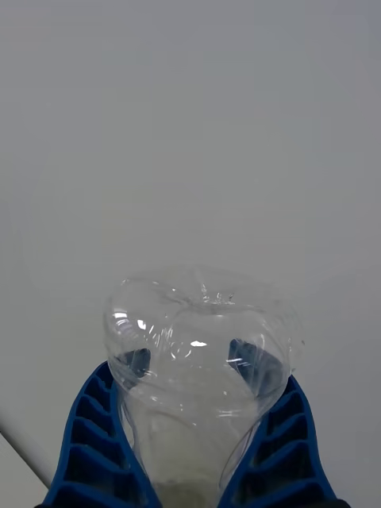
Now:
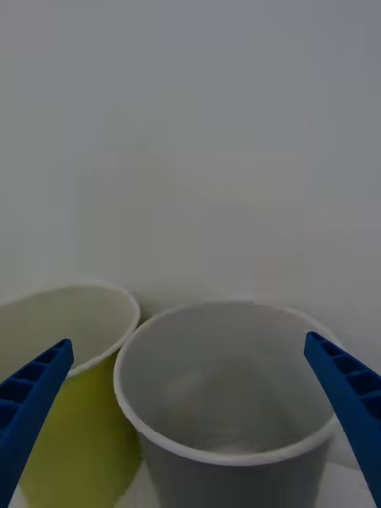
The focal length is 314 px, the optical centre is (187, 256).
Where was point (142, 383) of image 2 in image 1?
out of view
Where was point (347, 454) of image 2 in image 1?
out of view
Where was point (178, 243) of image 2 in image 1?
out of view
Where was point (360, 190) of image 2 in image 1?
out of view
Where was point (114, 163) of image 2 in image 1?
out of view
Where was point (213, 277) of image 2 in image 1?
out of view
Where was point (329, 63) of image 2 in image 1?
out of view
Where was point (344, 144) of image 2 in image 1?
out of view
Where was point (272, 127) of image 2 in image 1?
out of view
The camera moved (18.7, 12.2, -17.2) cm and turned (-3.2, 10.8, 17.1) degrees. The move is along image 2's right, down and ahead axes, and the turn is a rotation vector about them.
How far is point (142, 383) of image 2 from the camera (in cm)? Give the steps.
Match in image 1: out of view, so can't triangulate
Depth ≈ 33.2 cm
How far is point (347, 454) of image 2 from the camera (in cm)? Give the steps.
Match in image 1: out of view, so can't triangulate
Depth ≈ 41.5 cm
